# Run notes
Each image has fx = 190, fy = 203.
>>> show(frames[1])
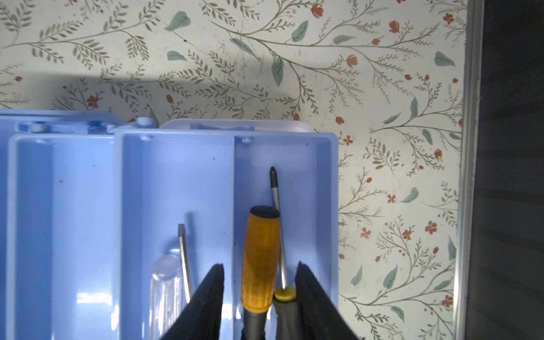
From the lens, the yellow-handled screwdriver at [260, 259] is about 11 centimetres away.
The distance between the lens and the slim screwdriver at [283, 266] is 13 centimetres.
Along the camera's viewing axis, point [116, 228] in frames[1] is 10 centimetres out.
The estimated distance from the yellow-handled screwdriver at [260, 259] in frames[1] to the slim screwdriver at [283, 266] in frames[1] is 3 centimetres.
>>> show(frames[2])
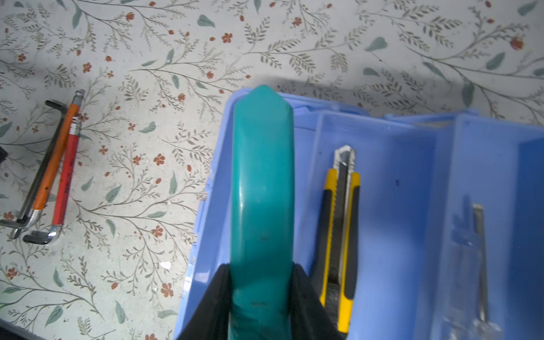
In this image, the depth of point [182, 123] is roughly 28 centimetres.
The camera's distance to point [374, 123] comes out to 17 centimetres.
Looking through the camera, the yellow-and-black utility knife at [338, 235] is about 17 centimetres away.
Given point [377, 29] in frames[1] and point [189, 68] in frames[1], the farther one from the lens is point [377, 29] in frames[1].
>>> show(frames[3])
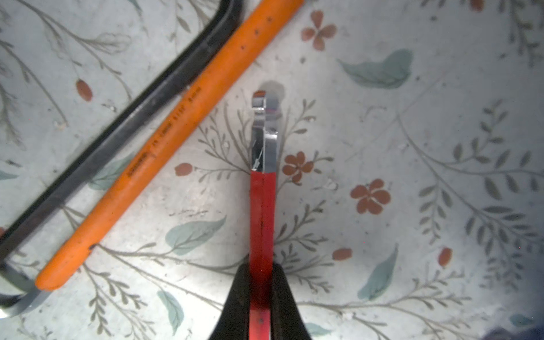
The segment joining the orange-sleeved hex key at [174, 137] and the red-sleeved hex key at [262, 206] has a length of 4 centimetres.
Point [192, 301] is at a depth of 10 centimetres.
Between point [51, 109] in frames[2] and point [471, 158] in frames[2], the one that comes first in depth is point [471, 158] in frames[2].
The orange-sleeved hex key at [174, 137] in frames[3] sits 7 centimetres from the camera.
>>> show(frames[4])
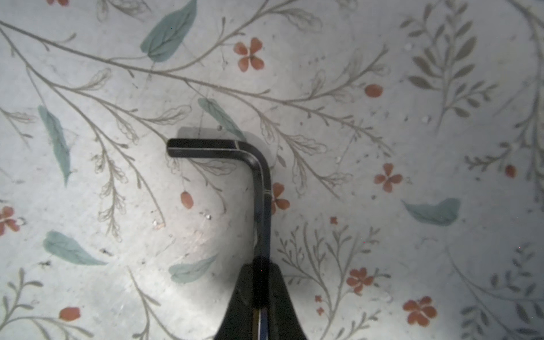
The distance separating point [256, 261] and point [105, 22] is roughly 12 centimetres.
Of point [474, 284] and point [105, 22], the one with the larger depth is point [474, 284].
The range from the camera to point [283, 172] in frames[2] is 8 centimetres.
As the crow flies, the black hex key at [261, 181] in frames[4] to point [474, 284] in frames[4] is 12 centimetres.
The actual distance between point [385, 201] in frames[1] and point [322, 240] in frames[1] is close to 18 centimetres.
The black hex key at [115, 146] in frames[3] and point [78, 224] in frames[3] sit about 4 centimetres from each other.
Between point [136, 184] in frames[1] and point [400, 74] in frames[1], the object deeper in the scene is point [400, 74] in frames[1].
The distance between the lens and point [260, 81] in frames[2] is 28 centimetres.
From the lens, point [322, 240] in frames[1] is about 13 centimetres away.
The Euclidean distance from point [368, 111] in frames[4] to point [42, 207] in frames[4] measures 16 centimetres.
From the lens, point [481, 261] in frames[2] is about 13 centimetres away.
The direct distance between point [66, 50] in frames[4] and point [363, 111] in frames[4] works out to 14 centimetres.
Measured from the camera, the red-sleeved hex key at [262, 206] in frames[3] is 8 centimetres away.
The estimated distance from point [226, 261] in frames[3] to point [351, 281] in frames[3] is 6 centimetres.
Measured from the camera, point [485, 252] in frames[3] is 10 centimetres away.
